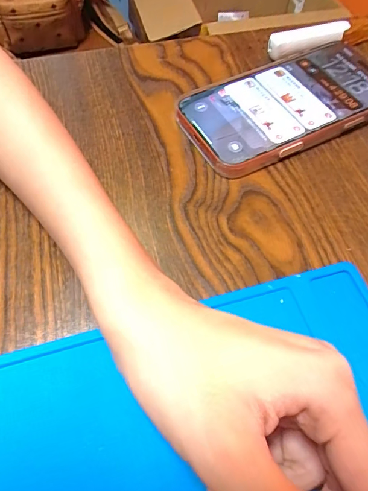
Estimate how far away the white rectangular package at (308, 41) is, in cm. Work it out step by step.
Opposite edges: (267, 48), (350, 24)
Actual size ≈ 7.4 cm
Size in the image = √((350 - 267)² + (48 - 24)²) = 86 px
Focal length ≈ 380 px
Depth = focal length × actual size / size in the image = 380 × 7.4 / 86 = 32.7 cm
